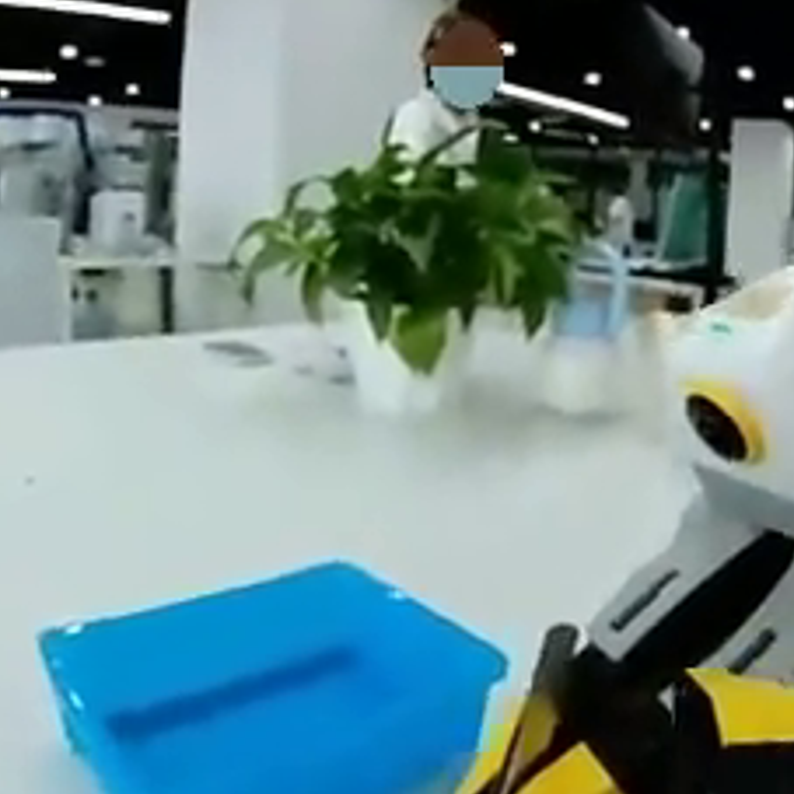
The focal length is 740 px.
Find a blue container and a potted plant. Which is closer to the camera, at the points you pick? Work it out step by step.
Blue container: pixel (246, 718), depth ≈ 31.1 cm
Potted plant: pixel (407, 239), depth ≈ 75.1 cm
Depths: 31.1 < 75.1
Closer: blue container
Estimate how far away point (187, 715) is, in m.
0.31
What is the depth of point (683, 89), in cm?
191.9
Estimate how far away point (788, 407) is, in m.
0.15
